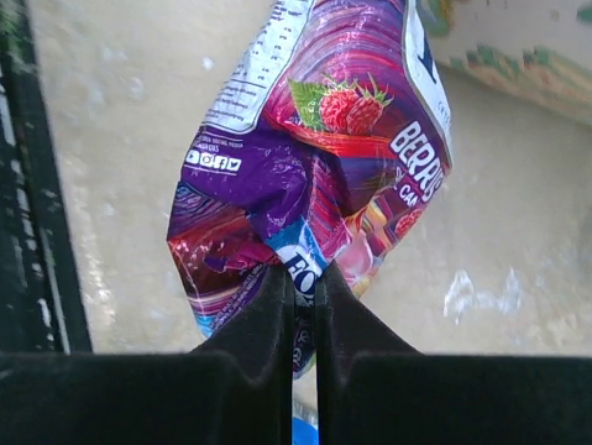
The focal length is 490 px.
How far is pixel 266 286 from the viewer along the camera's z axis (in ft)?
0.38

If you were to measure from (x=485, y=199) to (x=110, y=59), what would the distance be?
0.841ft

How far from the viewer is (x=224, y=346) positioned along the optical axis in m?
0.08

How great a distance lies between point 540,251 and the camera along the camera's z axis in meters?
0.34

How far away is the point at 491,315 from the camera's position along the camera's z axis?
13.39 inches

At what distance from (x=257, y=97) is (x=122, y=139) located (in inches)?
7.65

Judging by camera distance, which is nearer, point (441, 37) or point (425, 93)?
point (425, 93)

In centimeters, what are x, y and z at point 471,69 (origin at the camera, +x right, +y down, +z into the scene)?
(9.8, -8.5, 26.5)

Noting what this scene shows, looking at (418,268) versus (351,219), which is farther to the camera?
(418,268)

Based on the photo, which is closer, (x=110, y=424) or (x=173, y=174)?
(x=110, y=424)

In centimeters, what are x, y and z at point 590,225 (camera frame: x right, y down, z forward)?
(21.2, 0.2, 34.0)

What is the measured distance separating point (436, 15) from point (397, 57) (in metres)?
0.13

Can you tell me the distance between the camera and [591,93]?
221 mm

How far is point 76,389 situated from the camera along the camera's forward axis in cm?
3.4

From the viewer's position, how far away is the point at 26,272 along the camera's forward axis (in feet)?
0.97

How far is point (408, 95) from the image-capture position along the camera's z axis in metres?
0.13

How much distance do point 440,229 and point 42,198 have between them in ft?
0.83
